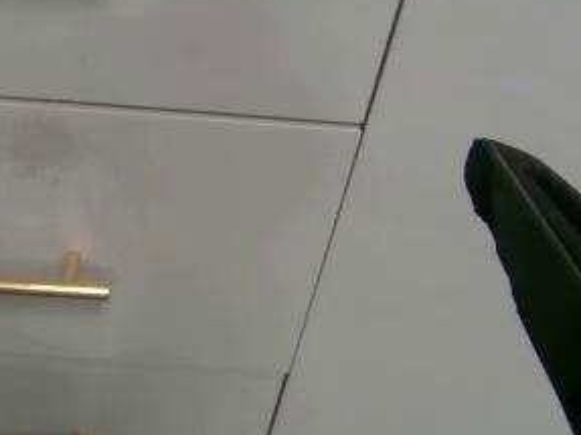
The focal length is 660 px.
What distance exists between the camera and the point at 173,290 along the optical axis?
432mm

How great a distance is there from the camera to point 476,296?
47.8 cm

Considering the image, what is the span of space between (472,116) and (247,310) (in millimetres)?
195

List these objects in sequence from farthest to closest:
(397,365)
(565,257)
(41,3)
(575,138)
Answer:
(397,365) > (575,138) > (41,3) > (565,257)

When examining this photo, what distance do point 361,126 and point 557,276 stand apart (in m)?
0.26

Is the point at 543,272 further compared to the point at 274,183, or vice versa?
the point at 274,183

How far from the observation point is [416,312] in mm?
484

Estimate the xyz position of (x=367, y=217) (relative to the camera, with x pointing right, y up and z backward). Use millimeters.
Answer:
(44, 1, -407)

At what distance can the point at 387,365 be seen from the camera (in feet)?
1.75

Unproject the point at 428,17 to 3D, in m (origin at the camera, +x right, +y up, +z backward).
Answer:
(0.062, 0.093, -0.313)

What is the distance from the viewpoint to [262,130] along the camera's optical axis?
0.35 m

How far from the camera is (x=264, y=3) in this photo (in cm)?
29.4

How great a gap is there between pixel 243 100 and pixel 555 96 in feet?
0.52

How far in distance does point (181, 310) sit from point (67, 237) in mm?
102

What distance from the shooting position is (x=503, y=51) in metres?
0.33

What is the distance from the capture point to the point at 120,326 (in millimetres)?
456

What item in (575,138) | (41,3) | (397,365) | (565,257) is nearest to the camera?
(565,257)

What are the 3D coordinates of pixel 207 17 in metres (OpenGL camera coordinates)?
(-0.038, 0.091, -0.294)

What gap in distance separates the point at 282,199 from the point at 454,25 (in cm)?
13.1

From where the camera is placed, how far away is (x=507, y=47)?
1.091ft

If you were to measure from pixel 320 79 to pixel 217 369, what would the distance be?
0.27 meters

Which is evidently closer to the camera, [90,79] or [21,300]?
[90,79]
